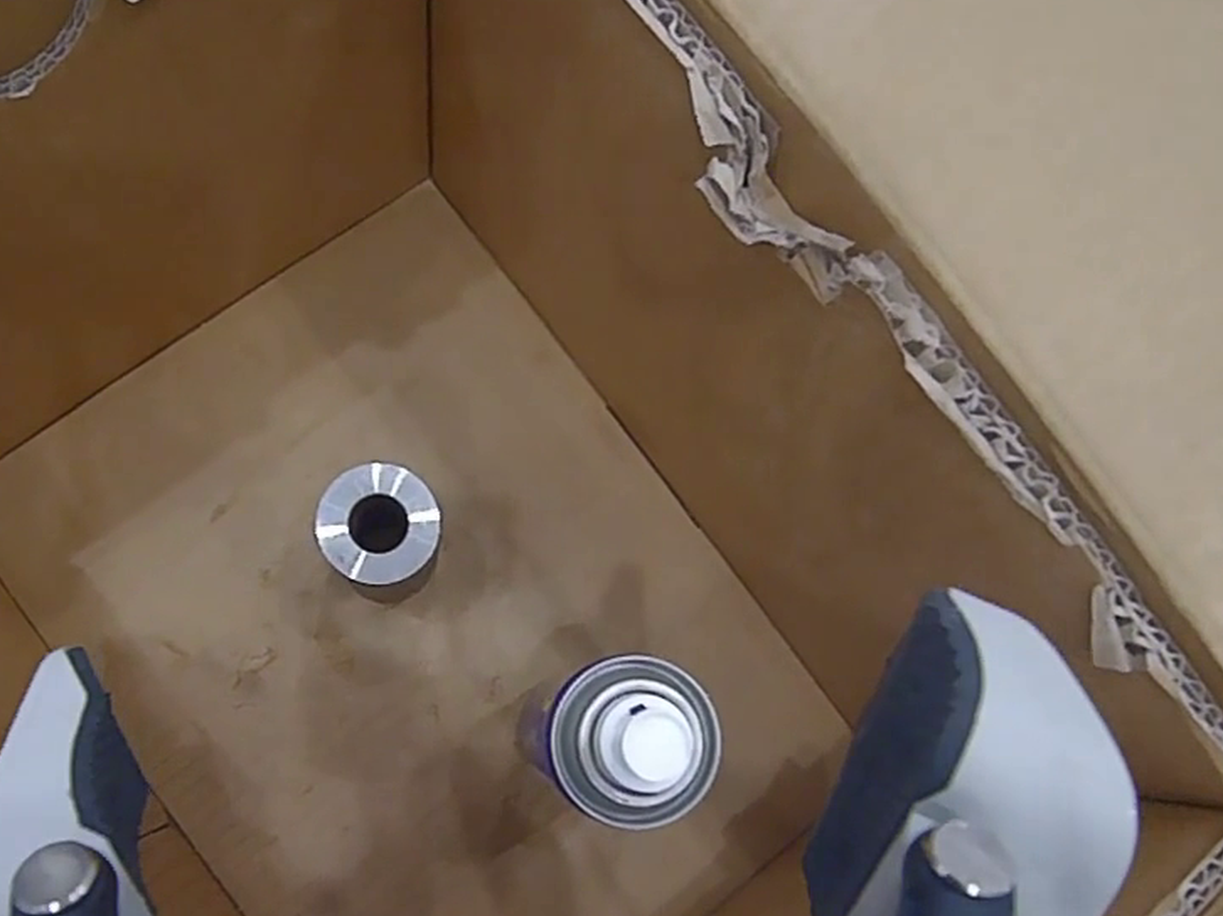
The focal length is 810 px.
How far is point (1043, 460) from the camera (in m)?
0.16
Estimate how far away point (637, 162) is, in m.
0.20
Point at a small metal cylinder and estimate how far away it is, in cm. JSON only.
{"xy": [378, 521], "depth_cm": 26.3}
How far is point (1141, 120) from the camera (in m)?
0.16
